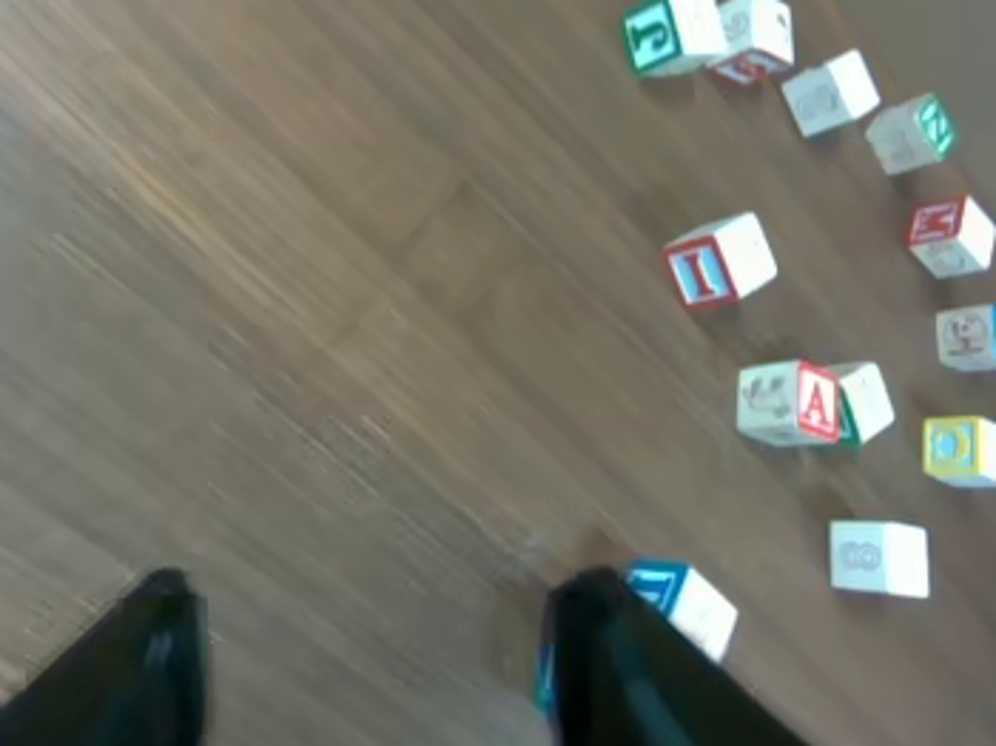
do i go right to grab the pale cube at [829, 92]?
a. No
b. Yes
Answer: b.
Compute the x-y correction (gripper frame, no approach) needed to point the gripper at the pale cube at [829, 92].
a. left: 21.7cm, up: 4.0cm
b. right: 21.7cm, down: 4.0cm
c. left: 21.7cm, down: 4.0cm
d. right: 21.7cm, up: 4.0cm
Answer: b.
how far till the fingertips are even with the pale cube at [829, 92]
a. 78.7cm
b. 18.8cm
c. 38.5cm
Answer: c.
